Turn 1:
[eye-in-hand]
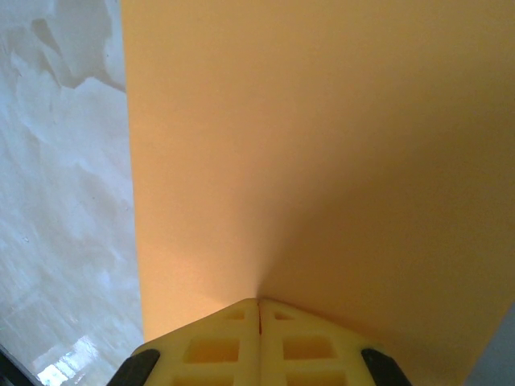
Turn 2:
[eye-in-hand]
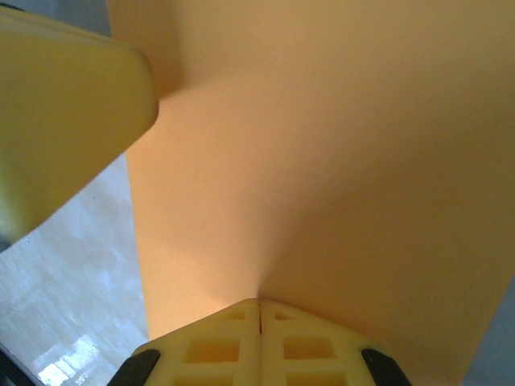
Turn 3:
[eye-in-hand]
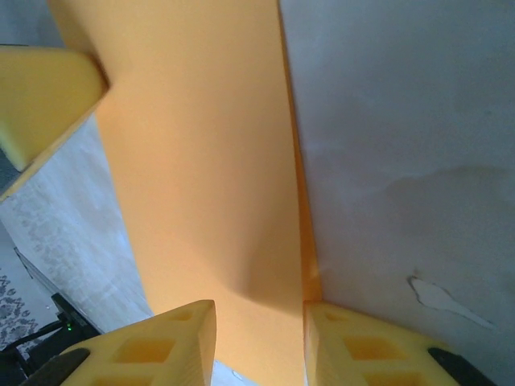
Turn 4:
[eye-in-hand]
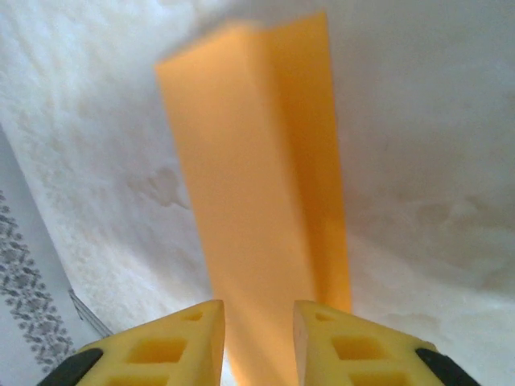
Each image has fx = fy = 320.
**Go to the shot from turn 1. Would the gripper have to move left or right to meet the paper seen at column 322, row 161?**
Right

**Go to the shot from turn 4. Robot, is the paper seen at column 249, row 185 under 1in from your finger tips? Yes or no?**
No

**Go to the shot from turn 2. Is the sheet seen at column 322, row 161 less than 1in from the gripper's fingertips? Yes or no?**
No

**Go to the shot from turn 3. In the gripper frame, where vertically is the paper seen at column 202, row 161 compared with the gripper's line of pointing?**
Up 1.6in

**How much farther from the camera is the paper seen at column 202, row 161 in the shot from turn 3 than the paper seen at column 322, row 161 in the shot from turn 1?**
1.2in

